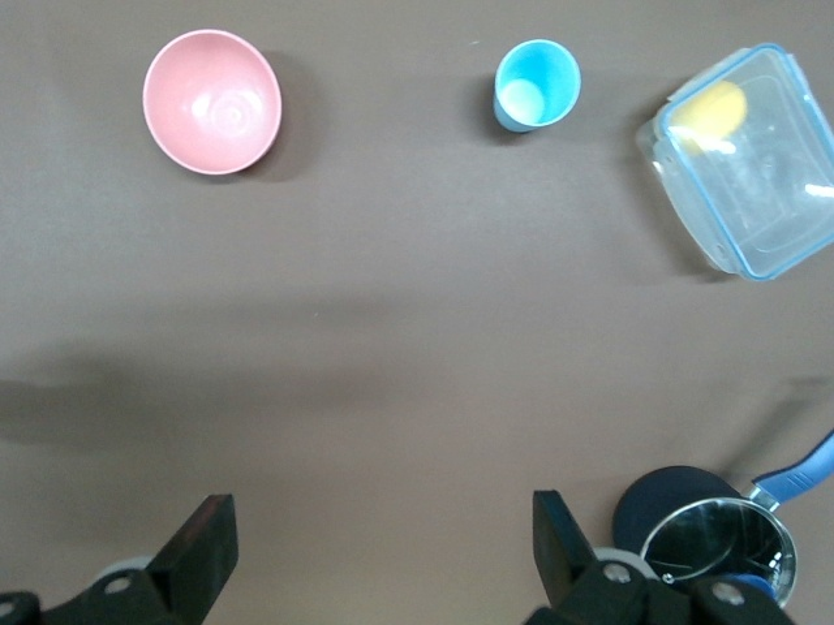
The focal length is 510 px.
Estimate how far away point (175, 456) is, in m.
0.597
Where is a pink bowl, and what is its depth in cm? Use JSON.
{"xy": [213, 94], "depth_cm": 51.6}
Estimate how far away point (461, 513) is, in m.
0.611
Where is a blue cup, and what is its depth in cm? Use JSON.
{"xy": [537, 77], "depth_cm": 51.0}
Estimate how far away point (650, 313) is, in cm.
57.0
